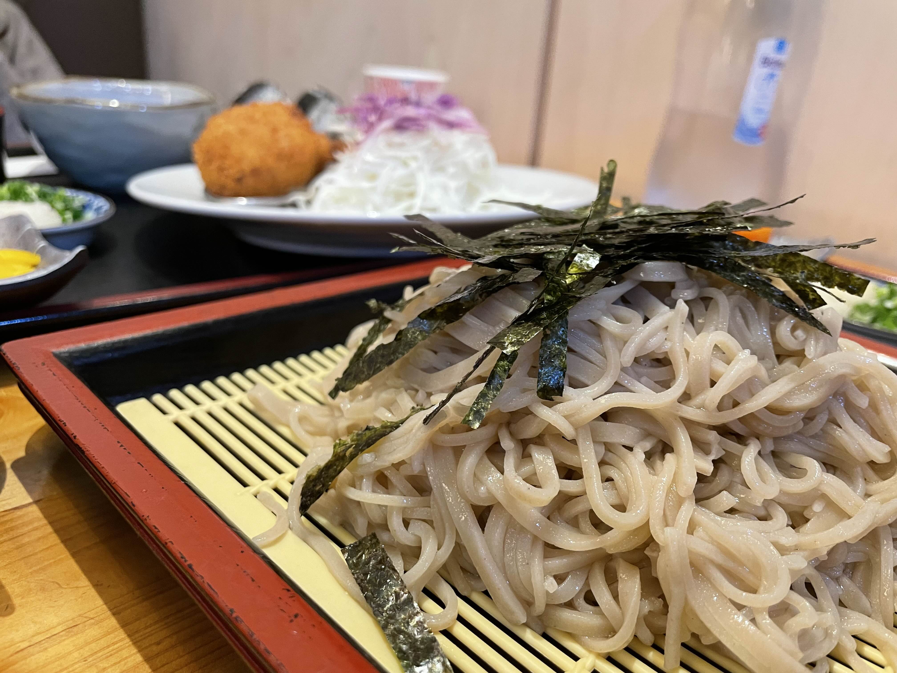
Depth reading at the white ceramic plate @ (342, 224), in cm? A rough figure will do. Write numbers in words.
forty-one centimetres
Depth reading at the fried croquette @ (259, 151), in cm? A rough figure will do. Write numbers in words.
forty-five centimetres
Depth reading at the blue ceramic bowl @ (113, 126), in cm? A rough figure will do. Write numbers in words.
fifty-one centimetres
What's your best estimate of how long the white ceramic plate @ (342, 224) is, in cm? A rough figure will do. Write numbers in words.
twenty-three centimetres
